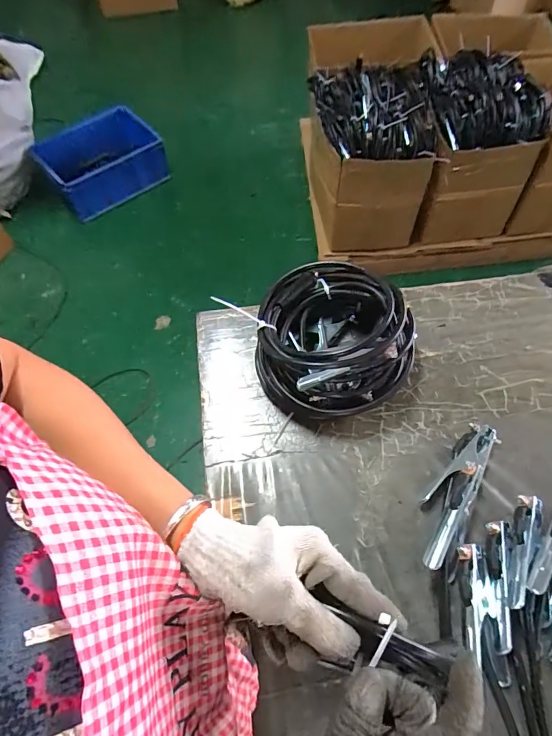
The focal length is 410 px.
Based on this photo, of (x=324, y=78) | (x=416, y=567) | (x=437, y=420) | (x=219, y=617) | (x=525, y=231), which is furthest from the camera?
(x=525, y=231)

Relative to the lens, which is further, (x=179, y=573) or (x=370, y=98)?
(x=370, y=98)

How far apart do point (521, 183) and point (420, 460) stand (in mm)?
1180

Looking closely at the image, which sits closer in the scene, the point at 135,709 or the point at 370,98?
the point at 135,709

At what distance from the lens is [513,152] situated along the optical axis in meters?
1.20

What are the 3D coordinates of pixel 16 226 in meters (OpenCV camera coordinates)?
(-1.146, -0.609, 2.060)

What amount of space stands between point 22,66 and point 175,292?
105.7cm

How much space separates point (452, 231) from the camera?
1441mm

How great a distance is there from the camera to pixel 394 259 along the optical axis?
5.088ft

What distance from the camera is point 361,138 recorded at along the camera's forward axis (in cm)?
122.2

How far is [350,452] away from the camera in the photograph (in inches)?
20.31

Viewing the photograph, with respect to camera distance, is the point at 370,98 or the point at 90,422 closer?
the point at 90,422

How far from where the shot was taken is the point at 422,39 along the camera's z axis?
4.207ft

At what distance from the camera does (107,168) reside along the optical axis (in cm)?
200.6

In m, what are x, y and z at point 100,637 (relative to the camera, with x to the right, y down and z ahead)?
(-0.080, 0.125, 0.184)

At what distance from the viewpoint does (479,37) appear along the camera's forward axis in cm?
137.6

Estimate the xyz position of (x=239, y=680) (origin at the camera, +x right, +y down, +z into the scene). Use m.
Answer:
(-0.031, 0.267, 0.323)

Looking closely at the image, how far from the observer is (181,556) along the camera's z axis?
257 millimetres

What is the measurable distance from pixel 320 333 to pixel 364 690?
44.5cm

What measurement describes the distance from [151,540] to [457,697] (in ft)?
0.65

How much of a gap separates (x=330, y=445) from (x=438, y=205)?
1.12 meters

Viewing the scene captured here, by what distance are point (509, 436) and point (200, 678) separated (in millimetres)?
452

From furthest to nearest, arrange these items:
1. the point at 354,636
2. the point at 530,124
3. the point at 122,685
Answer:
1. the point at 530,124
2. the point at 354,636
3. the point at 122,685
